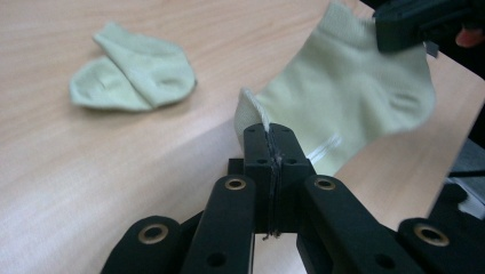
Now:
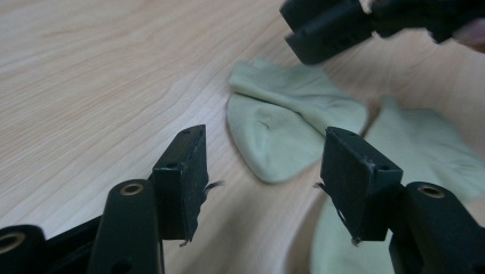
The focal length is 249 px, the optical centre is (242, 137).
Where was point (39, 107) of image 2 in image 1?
[72, 56]
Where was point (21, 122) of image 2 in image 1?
[58, 62]
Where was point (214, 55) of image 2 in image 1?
[205, 44]
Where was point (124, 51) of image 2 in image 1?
[138, 32]
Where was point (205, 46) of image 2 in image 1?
[199, 37]
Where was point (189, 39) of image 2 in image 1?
[189, 31]
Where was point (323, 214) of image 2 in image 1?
hidden
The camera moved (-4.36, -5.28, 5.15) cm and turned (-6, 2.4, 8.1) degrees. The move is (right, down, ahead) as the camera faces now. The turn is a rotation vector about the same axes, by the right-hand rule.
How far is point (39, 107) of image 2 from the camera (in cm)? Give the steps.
Same point in image 1: (72, 56)
Lens distortion: small
With the camera's turn undone = (72, 56) rotated by (6, -2.4, -8.1) degrees = (37, 51)
Shift in y = 51 - 107 = -56 px
Pixels from centre = 51 - 137 = -86 px
Depth = (focal length * move down - pixels from centre * move ahead) / shift = (249 * (-5.28) - (-86) * 5.15) / (-56) = (-1314.72 - (-442.9)) / (-56) = -871.82 / (-56) = 15.6 cm
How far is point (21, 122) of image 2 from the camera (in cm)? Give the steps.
Same point in image 1: (58, 62)
Lens distortion: small
With the camera's turn undone = (58, 62) rotated by (6, -2.4, -8.1) degrees = (23, 59)
Shift in y = 59 - 122 = -63 px
Pixels from centre = 59 - 137 = -78 px
Depth = (focal length * move down - pixels from centre * move ahead) / shift = (249 * (-5.28) - (-78) * 5.15) / (-63) = (-1314.72 - (-401.7)) / (-63) = -913.02 / (-63) = 14.5 cm
